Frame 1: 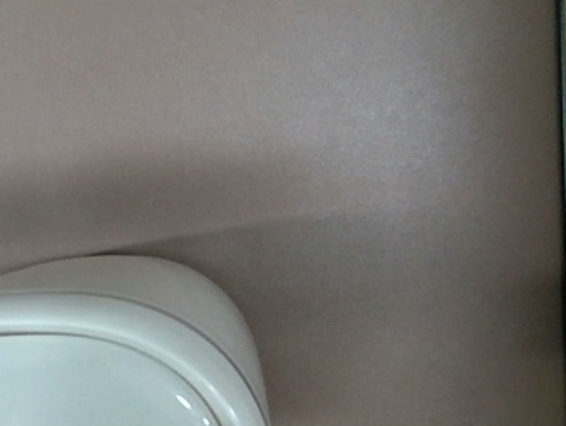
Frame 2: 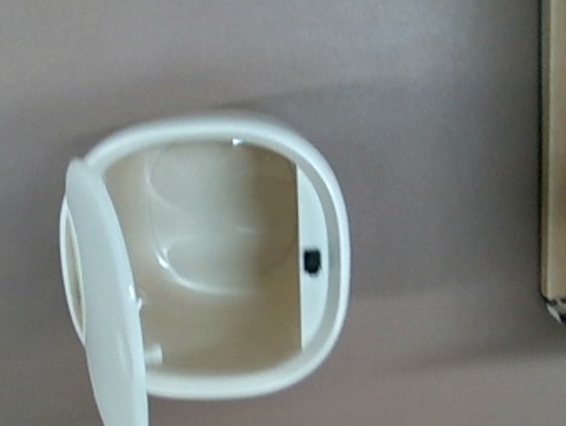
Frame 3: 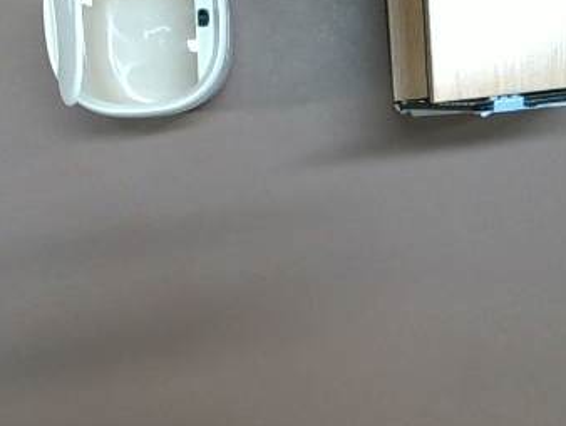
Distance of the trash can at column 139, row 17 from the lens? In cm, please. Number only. 58.8
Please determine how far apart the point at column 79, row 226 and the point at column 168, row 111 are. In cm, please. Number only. 20.3
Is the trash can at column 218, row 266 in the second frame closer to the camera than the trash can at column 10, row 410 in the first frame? nope
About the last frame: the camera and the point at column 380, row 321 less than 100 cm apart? yep
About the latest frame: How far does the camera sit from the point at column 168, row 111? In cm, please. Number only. 47.9
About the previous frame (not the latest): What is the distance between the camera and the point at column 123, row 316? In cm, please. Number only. 22.8
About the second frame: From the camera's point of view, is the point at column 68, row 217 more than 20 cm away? yep
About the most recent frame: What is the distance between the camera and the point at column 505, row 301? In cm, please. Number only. 63.5
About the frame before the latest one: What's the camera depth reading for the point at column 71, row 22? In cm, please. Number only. 39.7
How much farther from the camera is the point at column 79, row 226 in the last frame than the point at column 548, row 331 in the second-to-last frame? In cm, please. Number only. 17.4
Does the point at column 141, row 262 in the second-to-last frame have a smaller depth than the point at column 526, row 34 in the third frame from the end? nope
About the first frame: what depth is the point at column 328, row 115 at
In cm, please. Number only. 28.2
